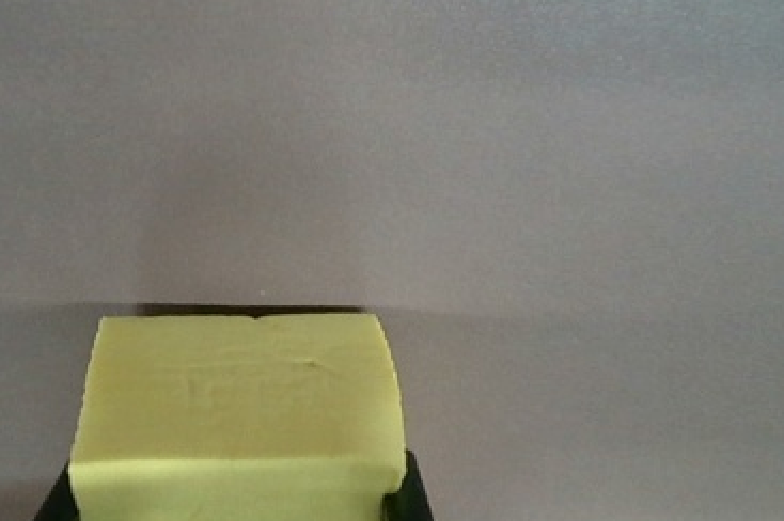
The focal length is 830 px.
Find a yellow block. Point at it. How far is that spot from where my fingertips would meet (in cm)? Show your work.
Where the fingertips would meet: at (241, 489), depth ≈ 16.4 cm
Yellow block: at (240, 443), depth ≈ 13.4 cm
Forward = object depth - fingertip depth = 13.4 - 16.4 = -3.0 cm
Right of the fingertips ≈ 0.2 cm
Down from the fingertips ≈ -1.8 cm
Straight-line distance = √(forward² + right² + down²) = √((-3.0)² + 0.2² + (-1.8)²) = 3.5 cm
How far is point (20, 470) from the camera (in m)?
0.208
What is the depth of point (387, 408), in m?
0.145
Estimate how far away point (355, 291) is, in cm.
19.4
